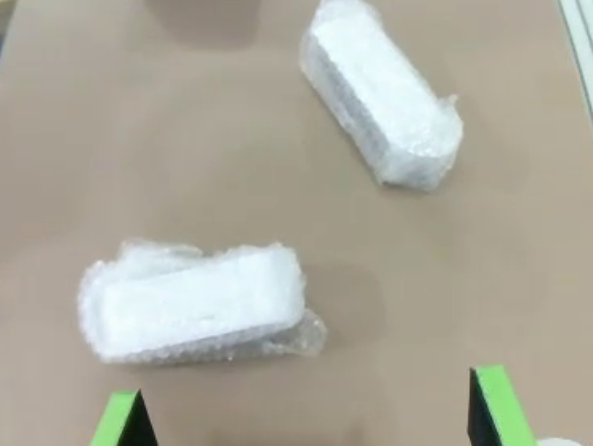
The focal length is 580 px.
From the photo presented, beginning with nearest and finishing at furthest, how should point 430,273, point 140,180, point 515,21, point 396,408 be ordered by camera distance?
point 396,408 < point 430,273 < point 140,180 < point 515,21

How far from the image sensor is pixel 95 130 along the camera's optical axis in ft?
1.712

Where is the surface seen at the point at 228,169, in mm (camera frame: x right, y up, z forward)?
(-59, 46, 499)

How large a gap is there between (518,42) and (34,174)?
485 millimetres

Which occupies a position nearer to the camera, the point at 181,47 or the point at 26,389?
the point at 26,389

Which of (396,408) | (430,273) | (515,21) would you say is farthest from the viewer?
(515,21)

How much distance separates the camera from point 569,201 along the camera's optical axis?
1.549 feet

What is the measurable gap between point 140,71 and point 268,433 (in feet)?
1.162

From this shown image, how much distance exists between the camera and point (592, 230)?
1.516ft

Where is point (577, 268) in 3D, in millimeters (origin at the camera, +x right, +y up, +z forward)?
(237, -38, 451)

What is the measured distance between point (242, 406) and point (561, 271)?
282 millimetres

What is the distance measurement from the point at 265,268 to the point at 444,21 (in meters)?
0.326

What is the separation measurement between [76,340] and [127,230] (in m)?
0.104

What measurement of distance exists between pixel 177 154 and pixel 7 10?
4.491 feet

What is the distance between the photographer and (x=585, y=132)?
495mm

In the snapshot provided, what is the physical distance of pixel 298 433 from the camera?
16.58 inches

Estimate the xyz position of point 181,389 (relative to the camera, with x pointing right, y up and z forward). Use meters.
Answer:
(-0.090, -0.129, 0.437)

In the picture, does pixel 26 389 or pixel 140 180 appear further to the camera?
pixel 140 180

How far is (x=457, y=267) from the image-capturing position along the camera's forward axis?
18.05 inches

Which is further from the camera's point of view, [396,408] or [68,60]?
[68,60]

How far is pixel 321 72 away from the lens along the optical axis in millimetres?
481

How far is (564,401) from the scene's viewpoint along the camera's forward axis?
0.415 metres

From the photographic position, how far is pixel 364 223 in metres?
0.476
